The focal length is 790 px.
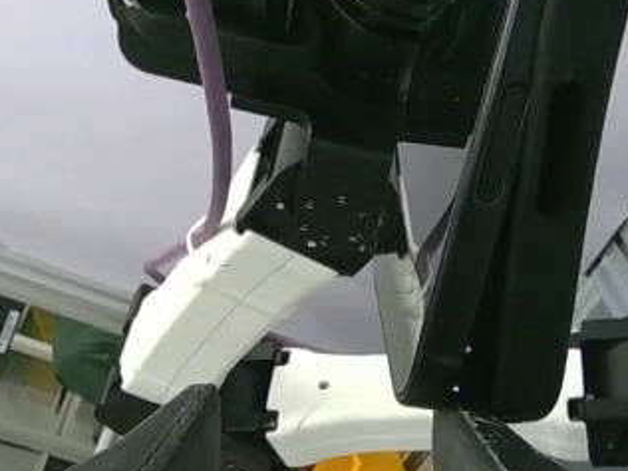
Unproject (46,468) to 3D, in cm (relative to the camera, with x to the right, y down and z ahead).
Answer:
(-103.8, 90.4, 300.4)

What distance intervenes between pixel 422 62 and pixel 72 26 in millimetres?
439

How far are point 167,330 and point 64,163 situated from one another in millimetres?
317

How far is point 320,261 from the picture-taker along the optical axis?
346 millimetres

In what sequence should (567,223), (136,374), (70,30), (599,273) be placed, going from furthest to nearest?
(599,273), (70,30), (136,374), (567,223)

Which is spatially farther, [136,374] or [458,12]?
[136,374]

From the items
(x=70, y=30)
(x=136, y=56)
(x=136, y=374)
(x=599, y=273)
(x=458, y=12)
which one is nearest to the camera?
(x=458, y=12)

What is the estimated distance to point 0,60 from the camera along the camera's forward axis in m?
0.643

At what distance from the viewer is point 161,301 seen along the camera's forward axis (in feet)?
1.419

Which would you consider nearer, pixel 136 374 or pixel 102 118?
pixel 136 374

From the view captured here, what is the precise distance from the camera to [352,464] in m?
0.961

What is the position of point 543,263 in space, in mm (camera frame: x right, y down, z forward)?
(37, 5, 124)

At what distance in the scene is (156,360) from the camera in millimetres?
439

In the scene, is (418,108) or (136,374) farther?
(136,374)

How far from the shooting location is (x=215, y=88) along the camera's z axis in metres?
0.274

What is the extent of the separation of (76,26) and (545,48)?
577mm

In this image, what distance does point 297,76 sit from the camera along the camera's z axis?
286 millimetres

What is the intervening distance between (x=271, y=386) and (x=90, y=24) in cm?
32.5

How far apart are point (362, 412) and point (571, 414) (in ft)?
0.399

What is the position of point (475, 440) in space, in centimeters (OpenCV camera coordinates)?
(2.3, 2.9, 10.9)

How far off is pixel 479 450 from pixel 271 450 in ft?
1.326

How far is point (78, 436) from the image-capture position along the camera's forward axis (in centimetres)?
300.5

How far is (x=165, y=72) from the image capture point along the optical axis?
29.7cm
